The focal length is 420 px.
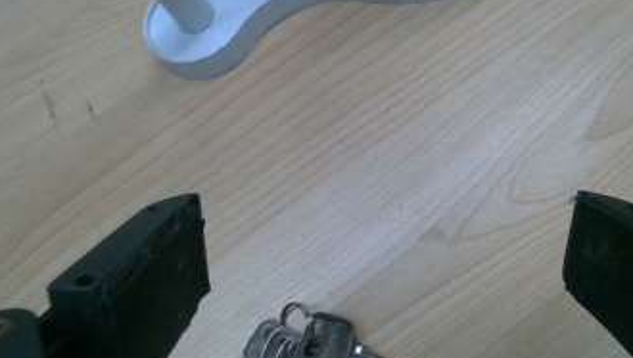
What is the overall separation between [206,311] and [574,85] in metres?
0.19

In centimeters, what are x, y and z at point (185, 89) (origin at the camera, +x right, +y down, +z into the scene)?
(-6.9, -4.7, 22.4)

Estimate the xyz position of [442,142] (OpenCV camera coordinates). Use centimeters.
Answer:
(5.6, -1.6, 18.4)

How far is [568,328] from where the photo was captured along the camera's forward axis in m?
0.15

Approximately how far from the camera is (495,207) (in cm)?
17.0

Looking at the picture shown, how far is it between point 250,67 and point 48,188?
122mm

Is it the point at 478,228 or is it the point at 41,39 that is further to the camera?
the point at 41,39

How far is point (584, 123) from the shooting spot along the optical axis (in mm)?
172

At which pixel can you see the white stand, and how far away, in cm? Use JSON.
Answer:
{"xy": [250, 16], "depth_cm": 21.3}

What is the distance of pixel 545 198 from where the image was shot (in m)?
0.17

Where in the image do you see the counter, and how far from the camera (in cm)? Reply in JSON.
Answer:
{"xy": [394, 138], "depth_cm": 18.9}

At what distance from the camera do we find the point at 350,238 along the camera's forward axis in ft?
0.59

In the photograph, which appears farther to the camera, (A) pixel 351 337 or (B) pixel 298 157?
(B) pixel 298 157

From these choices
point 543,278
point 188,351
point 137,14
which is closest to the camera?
point 543,278

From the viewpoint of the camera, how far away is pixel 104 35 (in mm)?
249

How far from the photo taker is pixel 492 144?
0.18 meters

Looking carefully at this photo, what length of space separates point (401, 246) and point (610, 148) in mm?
96

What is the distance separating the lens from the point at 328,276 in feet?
0.58

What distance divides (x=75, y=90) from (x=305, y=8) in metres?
0.14
